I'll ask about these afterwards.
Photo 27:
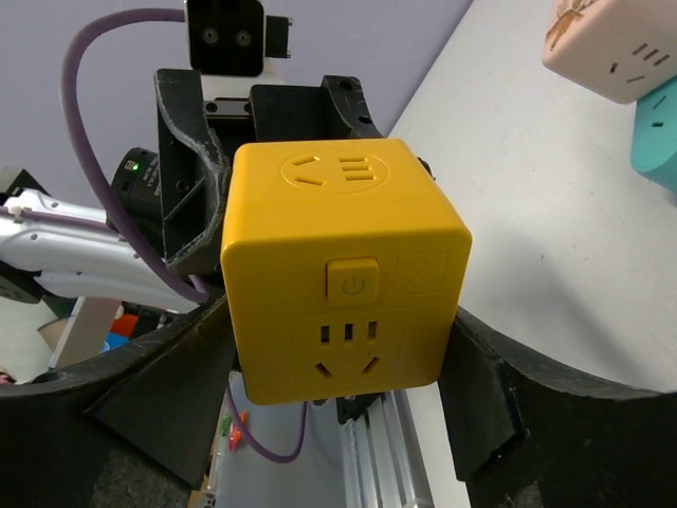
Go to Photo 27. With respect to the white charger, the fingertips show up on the left side of the frame.
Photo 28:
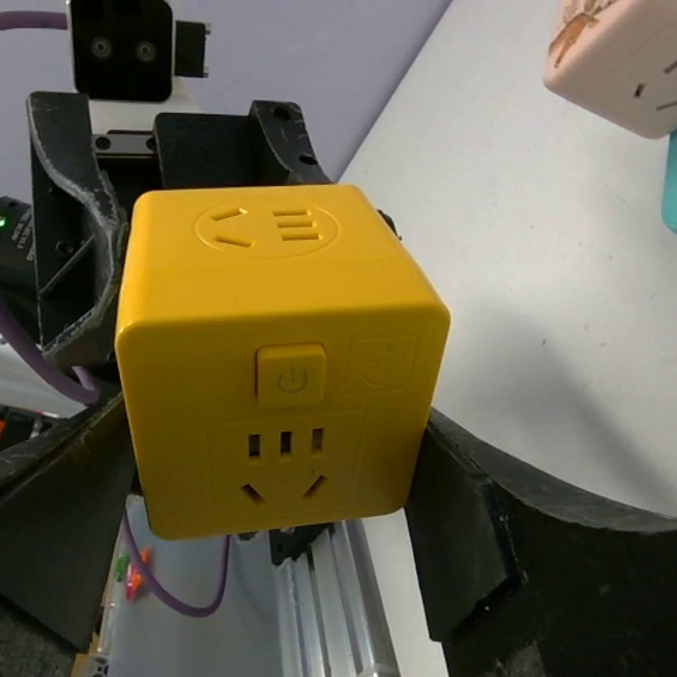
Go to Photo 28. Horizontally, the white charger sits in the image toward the right.
